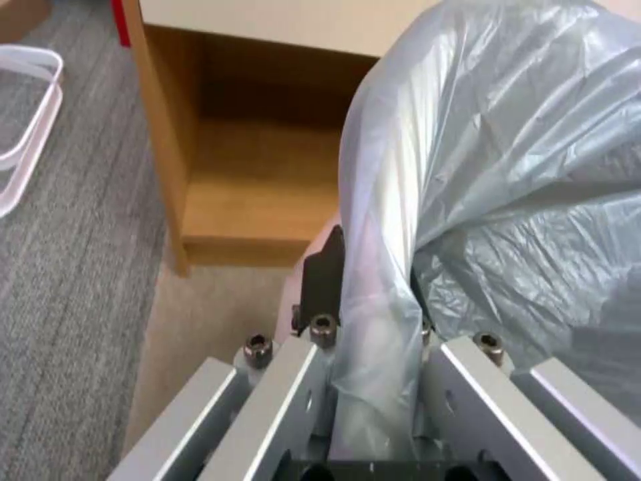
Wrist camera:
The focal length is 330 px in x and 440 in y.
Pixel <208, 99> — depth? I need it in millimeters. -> 564 millimeters
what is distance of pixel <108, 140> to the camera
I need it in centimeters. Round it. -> 57 centimeters
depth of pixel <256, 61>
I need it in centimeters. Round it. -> 60 centimeters
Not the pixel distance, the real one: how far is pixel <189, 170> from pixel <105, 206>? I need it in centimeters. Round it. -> 16 centimeters
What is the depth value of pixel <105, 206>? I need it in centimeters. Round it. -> 50 centimeters
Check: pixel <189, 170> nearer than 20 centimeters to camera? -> no
